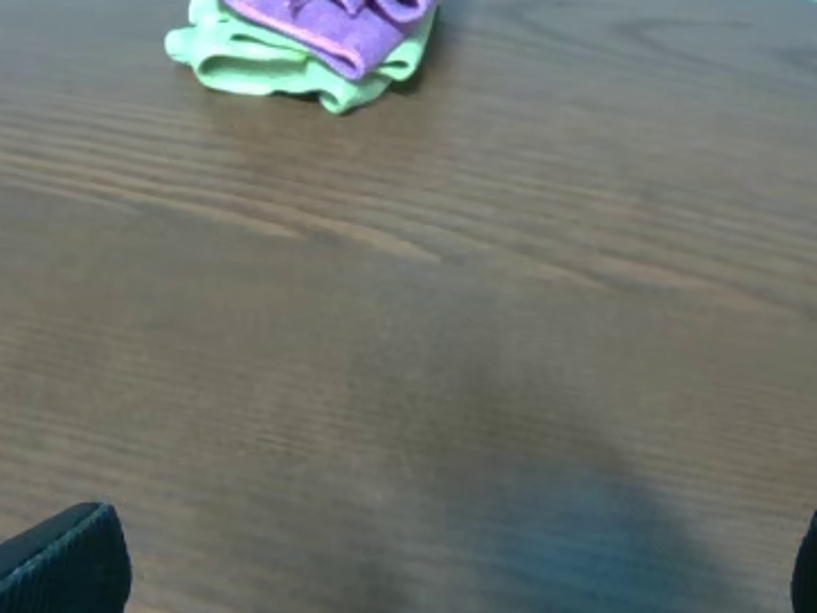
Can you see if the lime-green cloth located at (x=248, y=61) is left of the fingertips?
yes
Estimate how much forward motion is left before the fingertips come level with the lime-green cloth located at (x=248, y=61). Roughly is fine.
0.32 m
